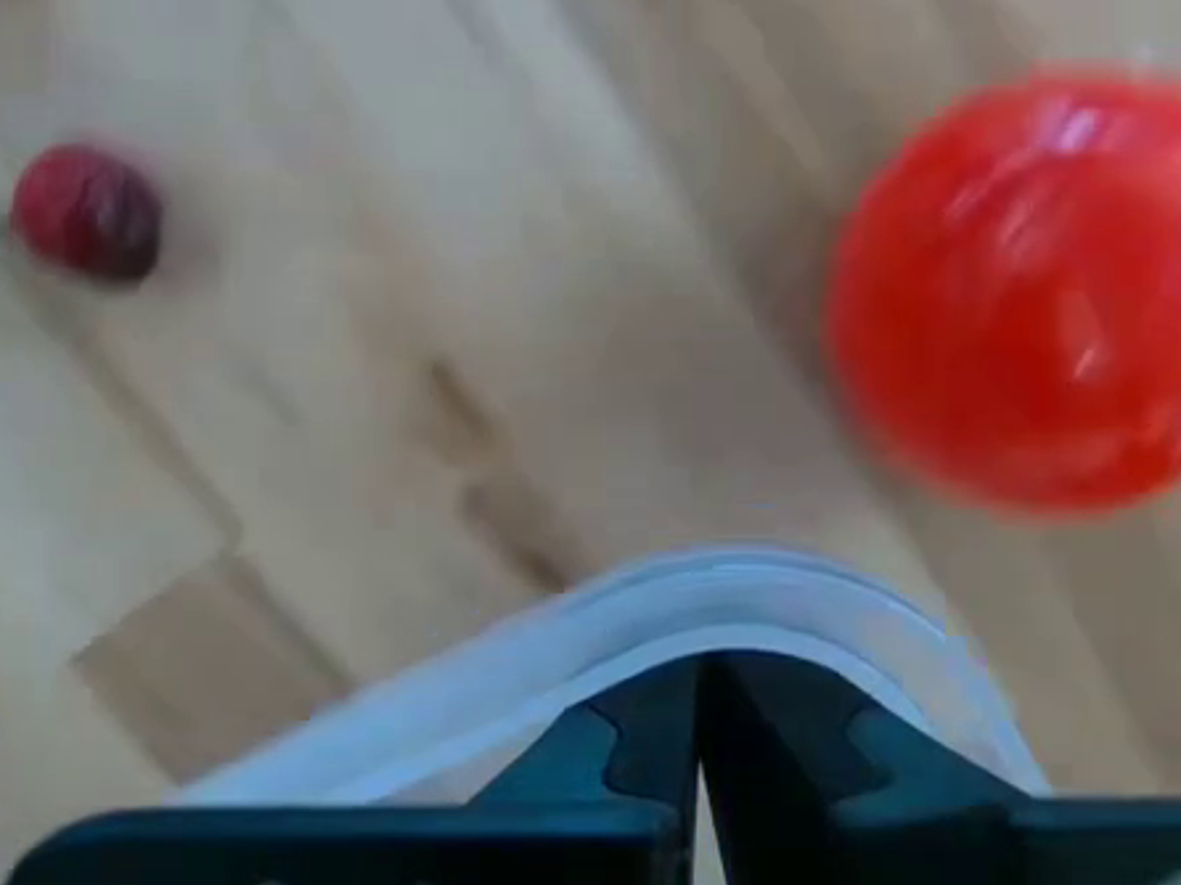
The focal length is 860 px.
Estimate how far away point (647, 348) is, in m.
0.13
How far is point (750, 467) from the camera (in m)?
0.14
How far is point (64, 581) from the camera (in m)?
0.15
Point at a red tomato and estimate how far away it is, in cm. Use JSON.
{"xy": [1071, 292], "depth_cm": 10.1}
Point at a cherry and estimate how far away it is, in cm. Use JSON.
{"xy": [86, 205], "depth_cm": 12.0}
